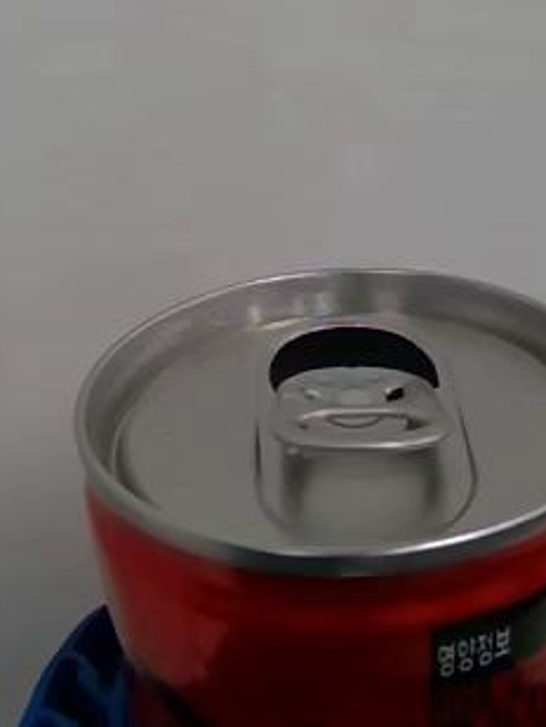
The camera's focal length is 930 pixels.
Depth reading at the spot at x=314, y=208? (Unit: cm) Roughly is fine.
Roughly 18 centimetres from the viewpoint.
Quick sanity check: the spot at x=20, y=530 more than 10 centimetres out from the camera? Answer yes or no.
yes
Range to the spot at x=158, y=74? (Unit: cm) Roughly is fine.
It's roughly 15 centimetres from the lens.
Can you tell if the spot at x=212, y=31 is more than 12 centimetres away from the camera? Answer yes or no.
yes
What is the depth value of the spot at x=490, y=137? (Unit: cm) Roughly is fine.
20 centimetres, roughly.
